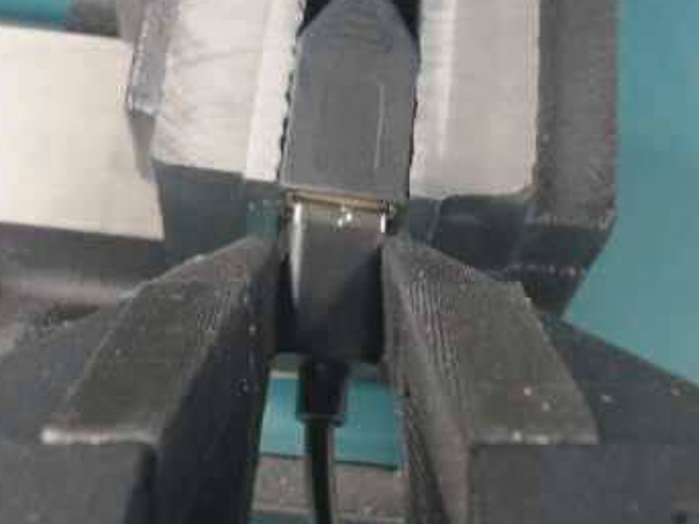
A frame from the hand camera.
### Need the farther of the fixed female connector @ column 349, row 107 and the point at column 630, row 194 from the camera.
I'd go with the point at column 630, row 194.

### Need the farther of the point at column 555, row 45 and the point at column 683, row 217 from the camera.
I'd go with the point at column 683, row 217.

### Need the farther of the point at column 471, row 1 and the point at column 691, row 237 from the camera.
I'd go with the point at column 691, row 237.

### I want to know how far the fixed female connector @ column 349, row 107 is from the point at column 555, row 45. (Unit: cm)
Somewhere around 4.3 centimeters.

### What is the distance between the point at column 630, row 194 and the point at column 471, row 1, measured point to point in cm?
Straight line: 7.5 centimeters.

